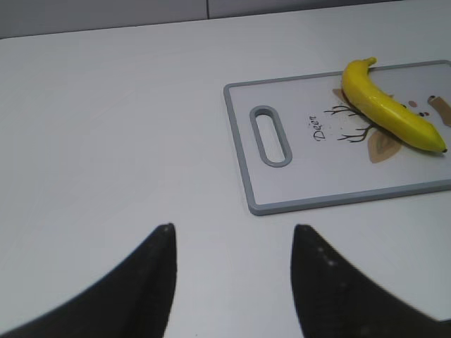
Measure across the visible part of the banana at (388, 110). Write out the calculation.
Physical size ≈ 15.7 cm
Edge pixels: (349, 64), (421, 149)
Apparent size = √((421 − 349)² + (149 − 64)²) = 111 px
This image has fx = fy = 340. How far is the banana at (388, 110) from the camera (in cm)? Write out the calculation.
Distance = focal length × physical size ÷ apparent size = 340 × 15.7 ÷ 111 = 48.1 cm
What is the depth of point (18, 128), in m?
0.48
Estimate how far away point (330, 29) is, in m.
0.62
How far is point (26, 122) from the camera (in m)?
0.49
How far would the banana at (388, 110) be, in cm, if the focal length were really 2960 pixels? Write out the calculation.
Distance = focal length × physical size ÷ apparent size = 2960 × 15.7 ÷ 111 = 418.7 cm
